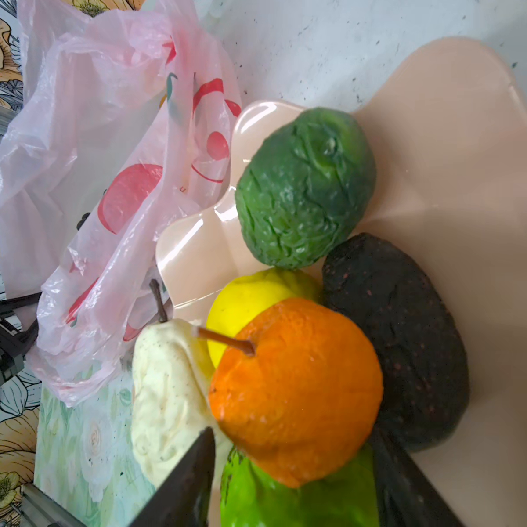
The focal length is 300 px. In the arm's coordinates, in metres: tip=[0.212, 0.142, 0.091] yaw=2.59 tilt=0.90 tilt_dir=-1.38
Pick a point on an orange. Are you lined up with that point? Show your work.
Orange: pixel (294, 399)
Spot straight below the gripper: (290, 448)
Gap right in the picture ≈ 0.013 m
Gap up in the picture ≈ 0.019 m
Picture right, in the arm's axes = (cos(yaw), sin(yaw)) = (cos(2.59), sin(2.59)) = (-0.852, 0.524)
Picture up, in the arm's axes = (-sin(yaw), cos(yaw)) = (-0.524, -0.852)
Move = gap right × picture right + gap up × picture up = 0.013 × (-0.852, 0.524) + 0.019 × (-0.524, -0.852) = (-0.021, -0.009) m
Goal = tip + move = (0.212, 0.142) + (-0.021, -0.009) = (0.191, 0.133) m
Length of the move = √((-0.021)² + (-0.009)²) = 0.023 m
Lined up (within 0.02 m)? 0.023 ≥ 0.02, so no
